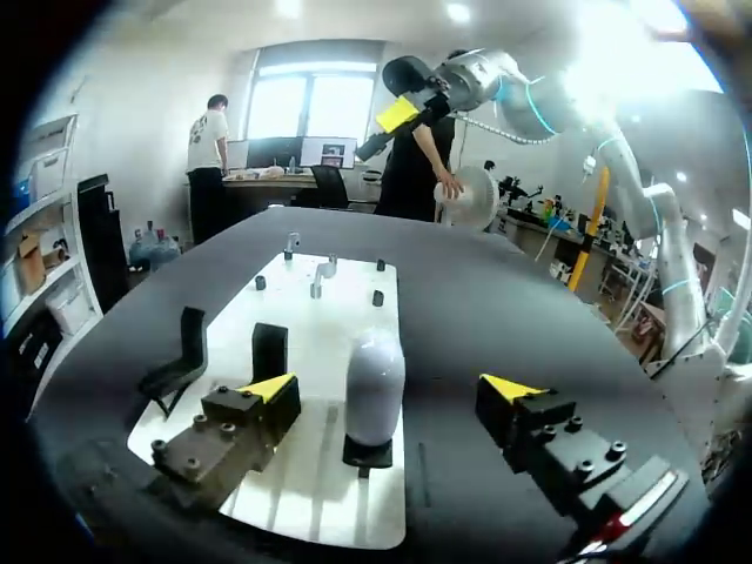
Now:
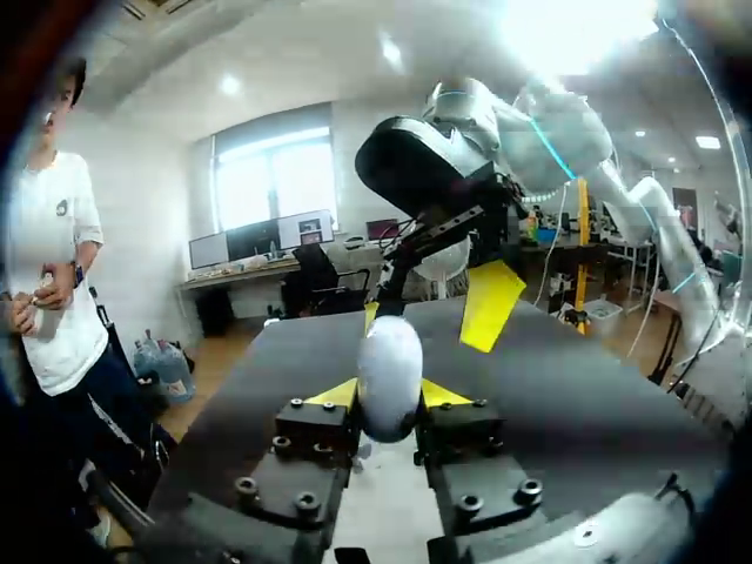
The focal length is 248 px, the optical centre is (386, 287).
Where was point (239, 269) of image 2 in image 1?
[253, 177]
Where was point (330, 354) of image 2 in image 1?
[323, 230]
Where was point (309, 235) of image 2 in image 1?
[331, 159]
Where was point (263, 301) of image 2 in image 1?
hidden
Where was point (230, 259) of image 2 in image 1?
[248, 166]
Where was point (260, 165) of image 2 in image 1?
[299, 84]
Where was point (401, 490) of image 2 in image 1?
[349, 320]
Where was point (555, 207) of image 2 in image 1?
[575, 201]
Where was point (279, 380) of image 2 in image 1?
[268, 237]
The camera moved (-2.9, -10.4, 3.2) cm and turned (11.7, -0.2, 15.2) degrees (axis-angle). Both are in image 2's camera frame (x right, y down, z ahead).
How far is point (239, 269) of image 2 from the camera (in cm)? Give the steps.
In image 1: (253, 177)
Lens distortion: too large to triangulate
Depth by eye ≈ 201.9 cm
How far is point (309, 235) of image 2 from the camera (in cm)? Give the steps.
In image 1: (331, 159)
Lens distortion: too large to triangulate
Depth by eye ≈ 230.1 cm
